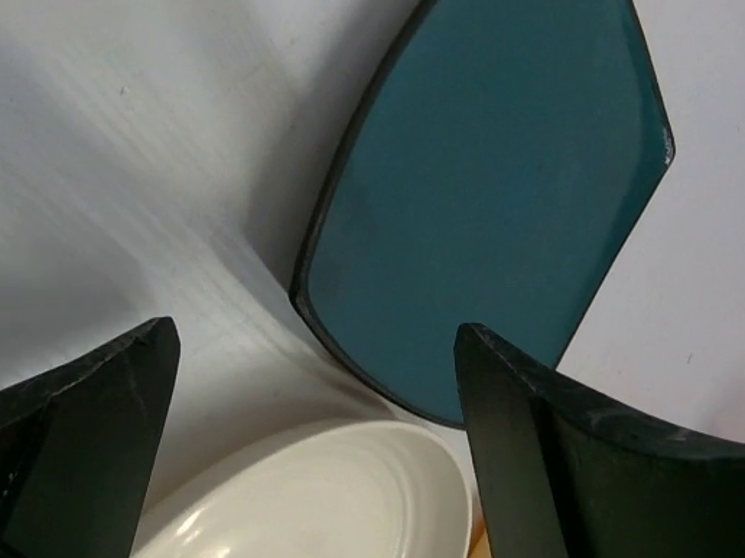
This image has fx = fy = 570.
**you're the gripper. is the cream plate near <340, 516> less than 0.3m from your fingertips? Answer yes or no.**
yes

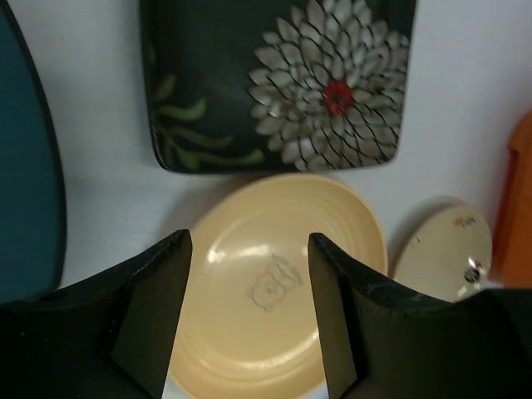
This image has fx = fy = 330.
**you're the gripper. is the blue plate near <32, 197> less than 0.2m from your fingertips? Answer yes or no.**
yes

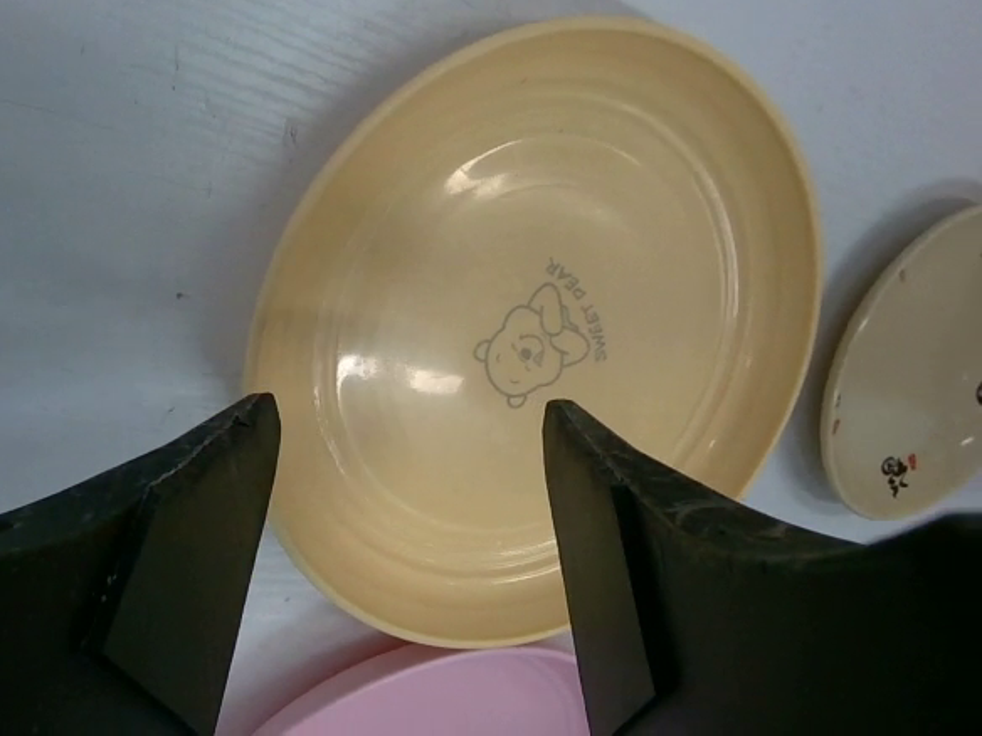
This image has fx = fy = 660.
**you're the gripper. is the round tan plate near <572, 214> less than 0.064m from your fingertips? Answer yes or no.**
no

